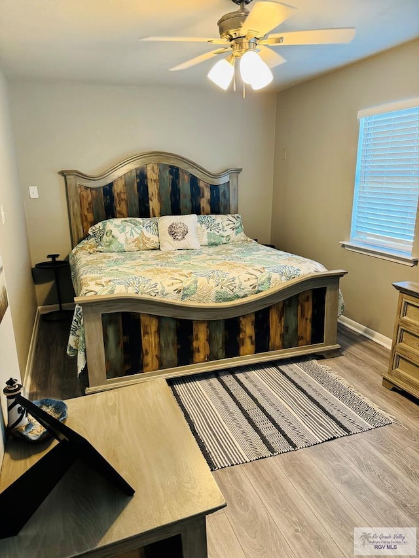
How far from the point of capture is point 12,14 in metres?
2.09

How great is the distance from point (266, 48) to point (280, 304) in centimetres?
179

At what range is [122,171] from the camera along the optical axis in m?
3.92

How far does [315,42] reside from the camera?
2.51 meters

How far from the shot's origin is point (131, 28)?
2309 mm

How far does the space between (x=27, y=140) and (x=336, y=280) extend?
3.11m

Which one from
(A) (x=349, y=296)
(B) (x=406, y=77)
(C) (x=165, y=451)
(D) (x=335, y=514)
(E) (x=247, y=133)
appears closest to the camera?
(C) (x=165, y=451)

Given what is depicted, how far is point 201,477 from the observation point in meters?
0.99

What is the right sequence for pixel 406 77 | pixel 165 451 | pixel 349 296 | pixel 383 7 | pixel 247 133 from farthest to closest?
1. pixel 247 133
2. pixel 349 296
3. pixel 406 77
4. pixel 383 7
5. pixel 165 451

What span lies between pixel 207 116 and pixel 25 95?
1810 millimetres

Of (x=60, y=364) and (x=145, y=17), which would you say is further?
(x=60, y=364)

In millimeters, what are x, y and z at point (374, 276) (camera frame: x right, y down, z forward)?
(1399, -22, 3225)

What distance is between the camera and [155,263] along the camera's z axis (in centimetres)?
302

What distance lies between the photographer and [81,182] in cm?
384

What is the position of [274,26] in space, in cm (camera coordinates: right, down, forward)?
(35, -134, 202)

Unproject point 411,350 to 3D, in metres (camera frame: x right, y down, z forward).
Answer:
(1.23, 0.44, 2.32)

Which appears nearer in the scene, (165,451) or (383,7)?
(165,451)

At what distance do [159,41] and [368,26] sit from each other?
1.33 metres

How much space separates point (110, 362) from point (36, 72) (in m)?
2.60

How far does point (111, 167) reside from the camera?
393cm

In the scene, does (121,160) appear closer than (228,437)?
No

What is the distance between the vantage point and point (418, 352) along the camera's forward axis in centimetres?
227

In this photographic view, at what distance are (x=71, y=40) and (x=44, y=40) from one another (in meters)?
0.17
